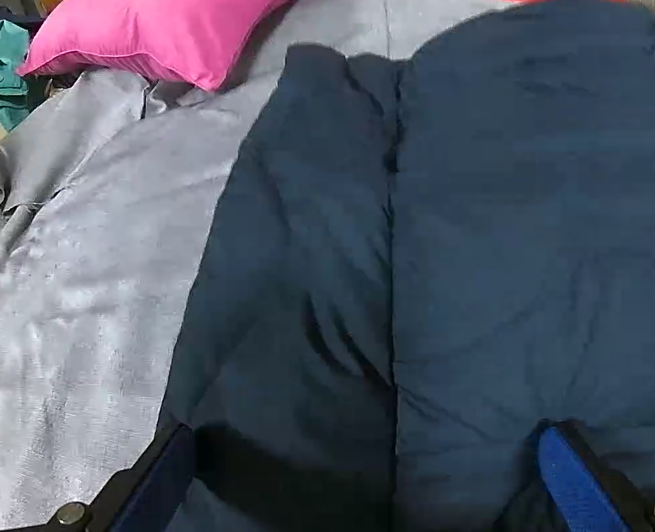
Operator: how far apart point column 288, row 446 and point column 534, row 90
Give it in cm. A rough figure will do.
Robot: About 18 cm.
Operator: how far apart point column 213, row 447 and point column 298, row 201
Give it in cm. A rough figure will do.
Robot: About 9 cm.
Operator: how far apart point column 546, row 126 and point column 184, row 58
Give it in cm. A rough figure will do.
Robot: About 35 cm.
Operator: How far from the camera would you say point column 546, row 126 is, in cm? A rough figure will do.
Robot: About 14 cm.
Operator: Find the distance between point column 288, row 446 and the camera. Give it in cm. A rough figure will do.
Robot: About 10 cm.
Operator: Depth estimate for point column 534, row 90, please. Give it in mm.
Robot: About 163 mm.
